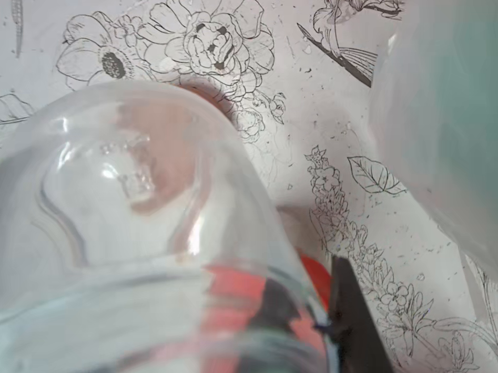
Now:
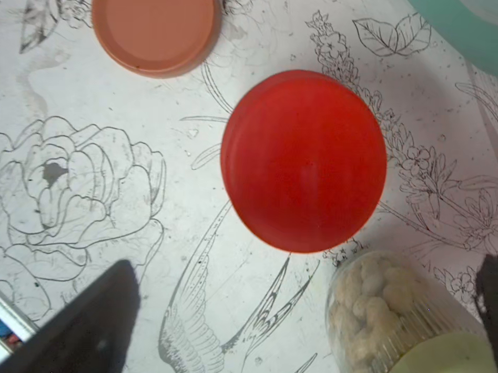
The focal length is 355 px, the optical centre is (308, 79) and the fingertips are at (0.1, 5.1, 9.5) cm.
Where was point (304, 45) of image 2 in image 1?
[301, 177]
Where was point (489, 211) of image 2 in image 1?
[461, 354]
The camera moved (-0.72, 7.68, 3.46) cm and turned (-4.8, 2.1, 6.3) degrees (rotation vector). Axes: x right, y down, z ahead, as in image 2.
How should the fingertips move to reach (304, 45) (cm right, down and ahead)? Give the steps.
Same point in image 1: (301, 177)
Lens distortion: small, but non-square pixels can throw off triangulation
Depth by eye ≈ 27.3 cm
Right of the camera ≈ -0.3 cm
Down from the camera ≈ -2.4 cm
From the fingertips = (right, down, depth) − fingertips = (-0.3, -2.4, 27.3) − (0.1, 5.1, 9.5) = (-0.4, -7.5, 17.8) cm
Between the fingers? no
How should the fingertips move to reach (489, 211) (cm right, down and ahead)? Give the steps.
Same point in image 1: (461, 354)
Lens distortion: small, but non-square pixels can throw off triangulation
Depth by eye ≈ 28.8 cm
Right of the camera ≈ 14.7 cm
Down from the camera ≈ 10.0 cm
From the fingertips = (right, down, depth) − fingertips = (14.7, 10.0, 28.8) − (0.1, 5.1, 9.5) = (14.6, 4.9, 19.3) cm
Between the fingers? no
